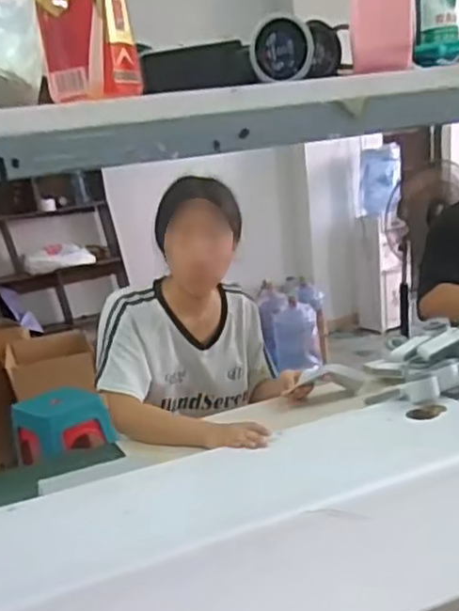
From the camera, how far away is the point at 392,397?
133.9 cm

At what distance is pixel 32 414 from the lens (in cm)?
249.8

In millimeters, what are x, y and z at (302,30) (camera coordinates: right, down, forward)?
(68, -237, 688)

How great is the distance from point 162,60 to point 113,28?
99mm

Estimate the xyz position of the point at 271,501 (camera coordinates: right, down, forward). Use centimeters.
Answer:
(7.1, 33.5, 109.6)

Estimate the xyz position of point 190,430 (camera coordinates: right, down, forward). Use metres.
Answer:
(-0.074, 0.244, 1.264)

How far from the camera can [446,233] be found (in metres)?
1.824

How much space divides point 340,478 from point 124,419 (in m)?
0.453

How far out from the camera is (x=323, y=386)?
149.3cm

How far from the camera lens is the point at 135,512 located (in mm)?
1041

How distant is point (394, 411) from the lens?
1268mm

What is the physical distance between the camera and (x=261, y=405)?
1483mm

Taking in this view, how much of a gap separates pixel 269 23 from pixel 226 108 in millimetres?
118

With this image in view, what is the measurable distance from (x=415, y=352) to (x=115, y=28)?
0.988 meters

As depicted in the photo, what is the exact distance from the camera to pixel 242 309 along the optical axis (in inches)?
63.10

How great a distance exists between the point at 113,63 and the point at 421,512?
62.8 cm

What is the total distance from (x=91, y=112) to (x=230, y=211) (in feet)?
2.973

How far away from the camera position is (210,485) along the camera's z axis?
1101mm
